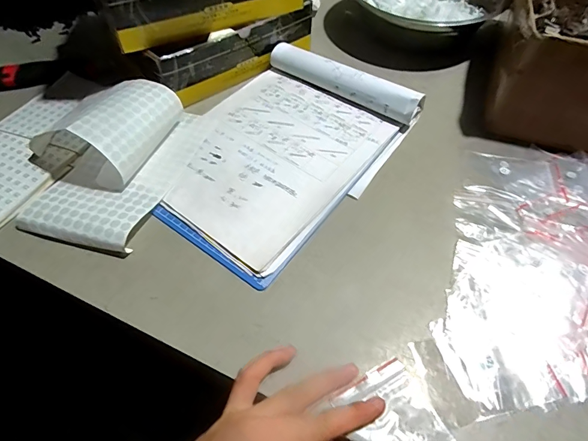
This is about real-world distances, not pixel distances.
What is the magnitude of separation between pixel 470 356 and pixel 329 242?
0.162m

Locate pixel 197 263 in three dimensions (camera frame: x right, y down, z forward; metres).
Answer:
(-0.093, 0.041, 0.362)

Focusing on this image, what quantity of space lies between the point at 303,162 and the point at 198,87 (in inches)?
7.22

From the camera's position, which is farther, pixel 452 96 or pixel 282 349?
pixel 452 96

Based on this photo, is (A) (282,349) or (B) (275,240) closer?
(A) (282,349)

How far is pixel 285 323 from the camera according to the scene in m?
0.335

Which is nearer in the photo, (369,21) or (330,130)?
(330,130)

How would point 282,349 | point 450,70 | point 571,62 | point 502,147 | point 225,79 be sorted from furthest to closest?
point 450,70, point 225,79, point 502,147, point 571,62, point 282,349

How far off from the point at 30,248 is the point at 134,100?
18.7cm

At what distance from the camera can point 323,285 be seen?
1.185 ft

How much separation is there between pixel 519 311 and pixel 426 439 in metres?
0.143

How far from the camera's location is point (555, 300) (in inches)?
13.56

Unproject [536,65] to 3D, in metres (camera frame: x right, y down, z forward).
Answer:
(0.262, -0.168, 0.409)

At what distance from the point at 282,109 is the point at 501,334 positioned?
0.357 metres

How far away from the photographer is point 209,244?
0.379 metres

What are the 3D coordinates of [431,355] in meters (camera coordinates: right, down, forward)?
(0.117, 0.115, 0.322)

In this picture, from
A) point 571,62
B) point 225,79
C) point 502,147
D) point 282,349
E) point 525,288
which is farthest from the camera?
point 225,79

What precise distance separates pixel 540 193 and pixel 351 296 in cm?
25.5

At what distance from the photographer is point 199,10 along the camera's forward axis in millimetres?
446

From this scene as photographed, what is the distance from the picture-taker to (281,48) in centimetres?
52.6

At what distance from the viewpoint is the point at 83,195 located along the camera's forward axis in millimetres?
398

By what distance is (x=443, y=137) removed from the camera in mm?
478

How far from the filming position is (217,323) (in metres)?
0.332
